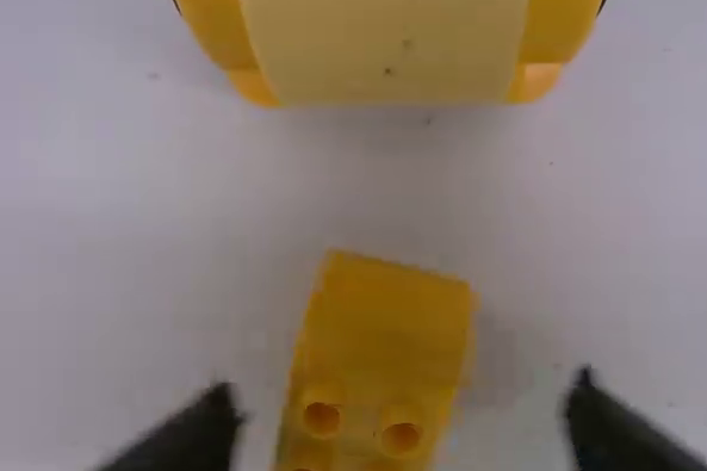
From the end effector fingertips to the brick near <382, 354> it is 0.6 inches.
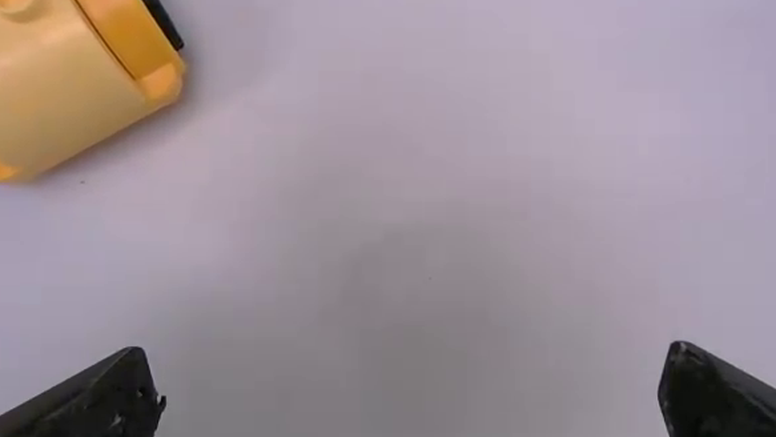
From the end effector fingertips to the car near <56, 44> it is 3.8 inches.
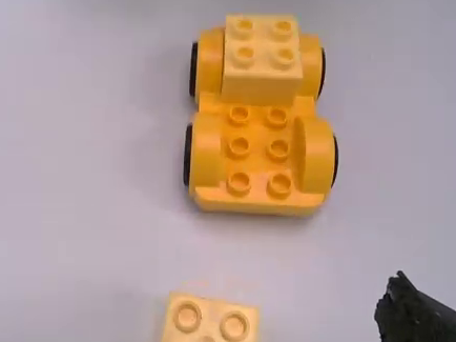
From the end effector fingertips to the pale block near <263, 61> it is 4.4 inches.
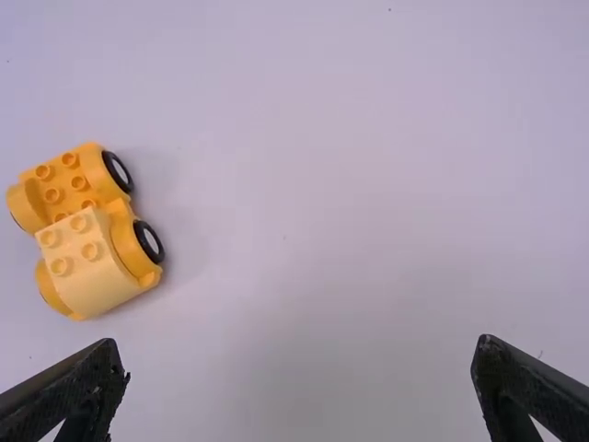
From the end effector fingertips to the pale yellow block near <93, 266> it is 5.2 inches.
